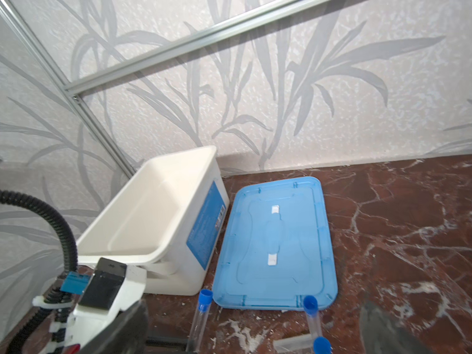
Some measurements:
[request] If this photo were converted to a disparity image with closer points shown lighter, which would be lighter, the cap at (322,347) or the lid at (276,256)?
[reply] The cap.
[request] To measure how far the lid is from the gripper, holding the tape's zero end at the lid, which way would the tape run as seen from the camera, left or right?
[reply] Left.
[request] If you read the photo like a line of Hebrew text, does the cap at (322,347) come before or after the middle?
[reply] Before.
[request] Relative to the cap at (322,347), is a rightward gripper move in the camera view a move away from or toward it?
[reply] Toward.
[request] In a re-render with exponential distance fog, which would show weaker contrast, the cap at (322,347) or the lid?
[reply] The lid.
